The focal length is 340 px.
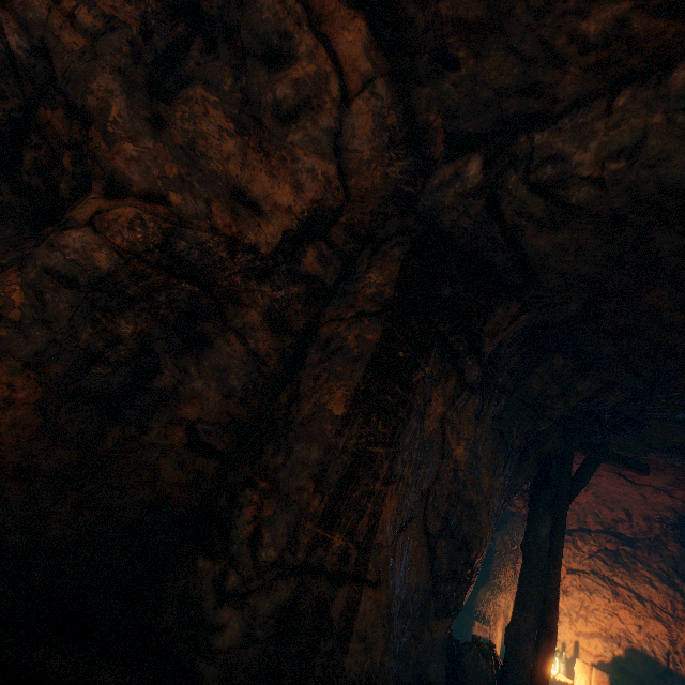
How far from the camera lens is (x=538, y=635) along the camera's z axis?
480 centimetres

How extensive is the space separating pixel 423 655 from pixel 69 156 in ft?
22.4

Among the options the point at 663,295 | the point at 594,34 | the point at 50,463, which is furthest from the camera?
the point at 663,295

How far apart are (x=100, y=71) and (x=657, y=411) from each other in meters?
7.76

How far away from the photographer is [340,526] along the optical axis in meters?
2.78

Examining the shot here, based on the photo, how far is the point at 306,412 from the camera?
10.1 feet

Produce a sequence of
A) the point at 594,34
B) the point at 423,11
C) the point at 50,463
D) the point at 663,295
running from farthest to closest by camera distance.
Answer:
the point at 663,295, the point at 423,11, the point at 594,34, the point at 50,463

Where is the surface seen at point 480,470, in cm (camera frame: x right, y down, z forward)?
(189, 176, 470)

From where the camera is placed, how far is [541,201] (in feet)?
11.2

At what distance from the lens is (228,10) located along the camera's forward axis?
3316 millimetres

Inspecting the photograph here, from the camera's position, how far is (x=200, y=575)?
2500 millimetres

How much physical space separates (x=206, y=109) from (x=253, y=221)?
3.90 feet

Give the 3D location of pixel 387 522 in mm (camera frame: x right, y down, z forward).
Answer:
(398, 1580, 3000)

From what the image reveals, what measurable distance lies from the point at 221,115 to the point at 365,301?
7.85 ft

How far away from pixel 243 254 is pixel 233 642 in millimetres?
3118

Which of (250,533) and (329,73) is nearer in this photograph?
(250,533)

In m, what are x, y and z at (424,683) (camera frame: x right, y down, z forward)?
(1.04, 4.34, 4.36)

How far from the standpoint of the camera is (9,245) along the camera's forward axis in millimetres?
2883

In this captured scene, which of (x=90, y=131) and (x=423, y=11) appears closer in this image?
(x=90, y=131)

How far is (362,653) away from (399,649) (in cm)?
183

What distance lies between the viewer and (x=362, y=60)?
10.9 feet

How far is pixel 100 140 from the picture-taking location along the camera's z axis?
283cm
